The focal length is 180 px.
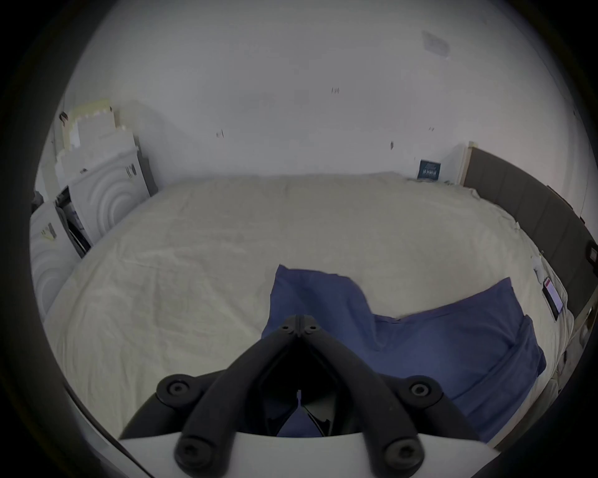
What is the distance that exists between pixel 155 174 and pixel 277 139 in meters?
0.93

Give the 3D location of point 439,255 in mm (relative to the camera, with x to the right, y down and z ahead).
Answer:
(354, 40, 356)

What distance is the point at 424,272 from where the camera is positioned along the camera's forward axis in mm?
321

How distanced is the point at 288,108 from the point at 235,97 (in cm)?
29.8

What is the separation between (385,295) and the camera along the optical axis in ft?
0.95

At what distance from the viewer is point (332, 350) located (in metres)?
0.07

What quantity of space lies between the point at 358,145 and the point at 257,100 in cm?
60.2

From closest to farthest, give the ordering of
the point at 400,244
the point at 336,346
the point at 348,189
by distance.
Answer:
the point at 336,346, the point at 400,244, the point at 348,189

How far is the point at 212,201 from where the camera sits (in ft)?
2.11

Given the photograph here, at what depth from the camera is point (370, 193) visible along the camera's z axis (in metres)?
0.66

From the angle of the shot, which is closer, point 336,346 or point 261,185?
point 336,346

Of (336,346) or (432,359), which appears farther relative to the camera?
(432,359)

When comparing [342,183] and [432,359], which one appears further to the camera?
[342,183]

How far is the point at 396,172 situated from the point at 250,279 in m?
1.04

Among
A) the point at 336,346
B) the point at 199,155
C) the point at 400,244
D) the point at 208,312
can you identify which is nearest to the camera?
the point at 336,346

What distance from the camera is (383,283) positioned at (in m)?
0.31

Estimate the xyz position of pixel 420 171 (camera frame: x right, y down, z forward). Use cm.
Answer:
(78.0, -43.8, 91.3)

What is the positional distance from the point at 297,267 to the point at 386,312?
188 mm

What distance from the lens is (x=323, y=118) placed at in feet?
2.58

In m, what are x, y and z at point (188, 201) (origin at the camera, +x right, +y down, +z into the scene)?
(-0.476, -0.164, 0.656)

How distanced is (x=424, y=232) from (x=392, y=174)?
24.11 inches

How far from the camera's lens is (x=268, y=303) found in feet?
0.94

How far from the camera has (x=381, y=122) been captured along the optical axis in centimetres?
76.9
